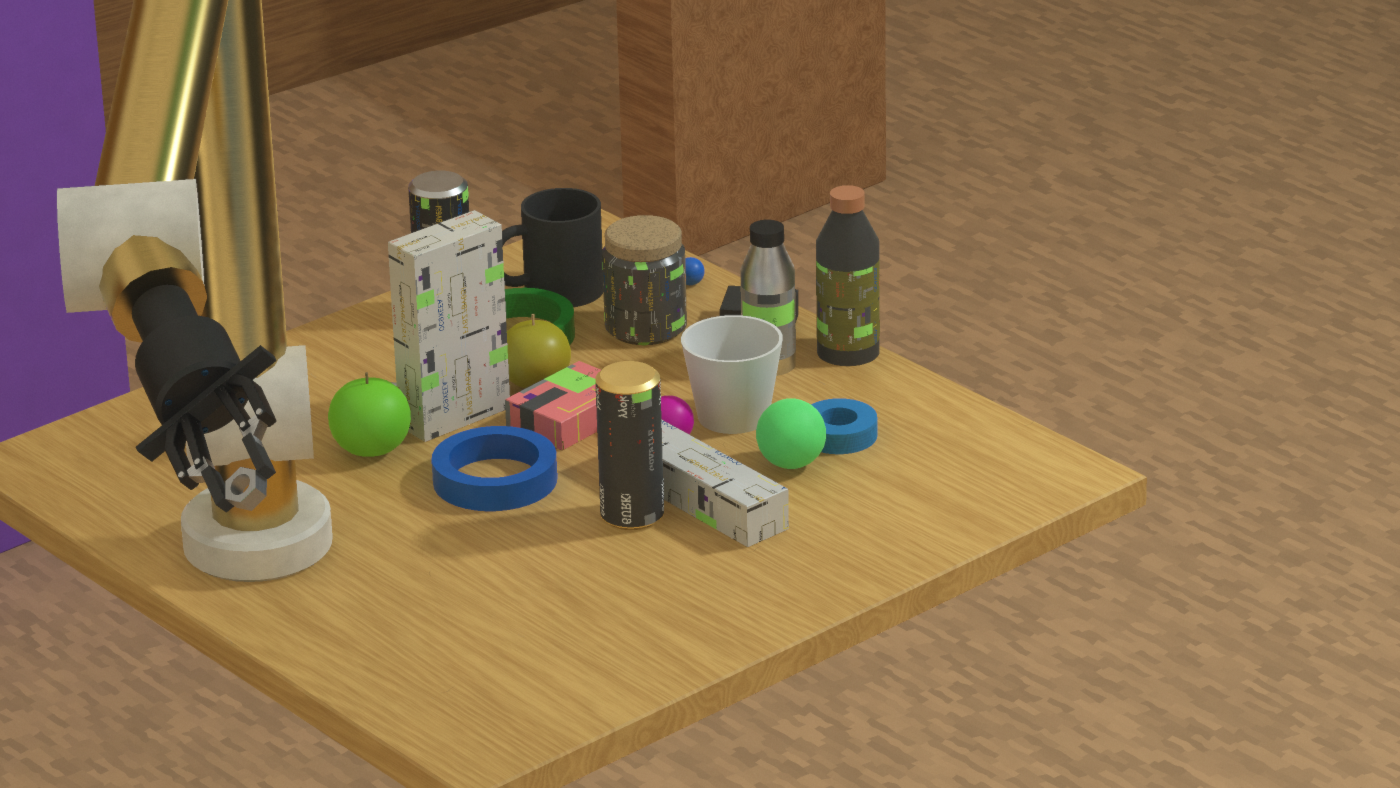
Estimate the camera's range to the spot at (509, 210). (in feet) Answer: 20.1 feet
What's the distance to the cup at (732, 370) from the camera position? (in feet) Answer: 12.3 feet
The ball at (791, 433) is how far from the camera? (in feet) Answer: 12.1 feet
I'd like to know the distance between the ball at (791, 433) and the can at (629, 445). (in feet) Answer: 0.5 feet
